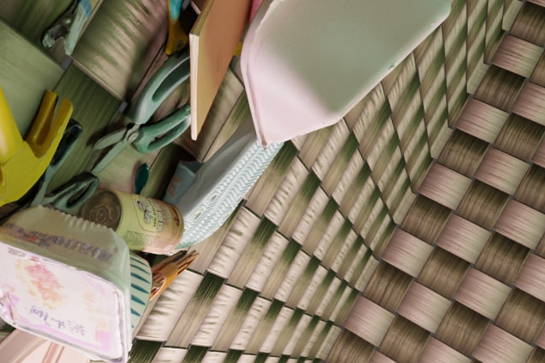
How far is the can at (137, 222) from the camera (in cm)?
84.0
